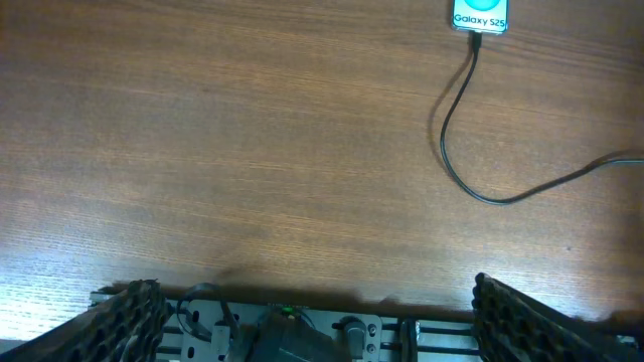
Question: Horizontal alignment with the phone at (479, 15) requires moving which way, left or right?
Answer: Right.

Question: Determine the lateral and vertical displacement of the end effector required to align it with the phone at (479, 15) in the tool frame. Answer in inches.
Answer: Right: 7.6 inches, up: 3.2 inches.

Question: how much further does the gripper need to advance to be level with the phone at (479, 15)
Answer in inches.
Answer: 15.0 inches.

